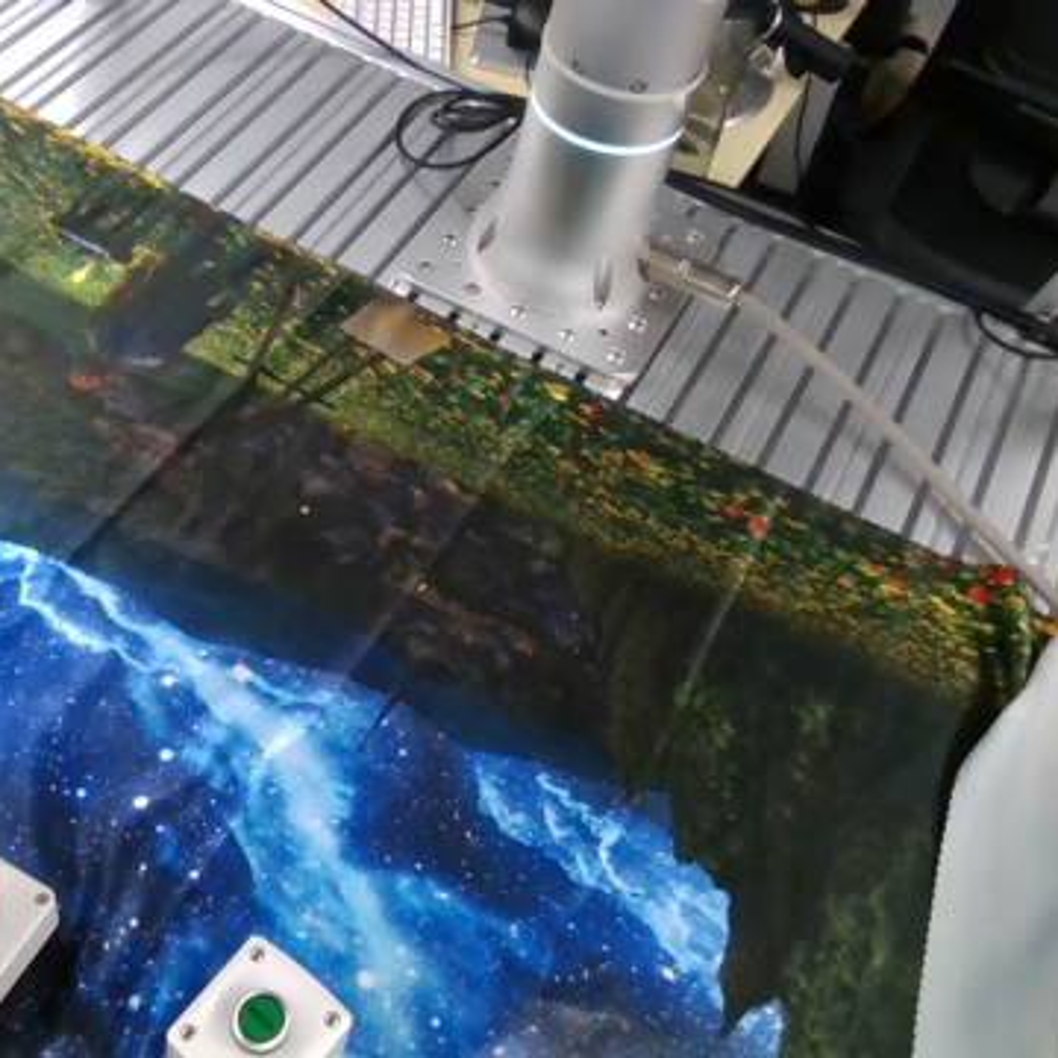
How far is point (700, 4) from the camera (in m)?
0.929
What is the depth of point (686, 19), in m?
0.934
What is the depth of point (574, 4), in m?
0.961
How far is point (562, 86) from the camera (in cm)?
100.3
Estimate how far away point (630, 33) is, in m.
0.944
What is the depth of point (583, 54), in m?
0.972
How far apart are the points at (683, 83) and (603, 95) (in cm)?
5.9
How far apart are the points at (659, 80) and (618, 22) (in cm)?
5.7
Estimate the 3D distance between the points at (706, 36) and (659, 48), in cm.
4.1
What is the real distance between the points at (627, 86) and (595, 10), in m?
0.060
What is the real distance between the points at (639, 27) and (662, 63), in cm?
3.5
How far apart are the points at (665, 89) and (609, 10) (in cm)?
7.7
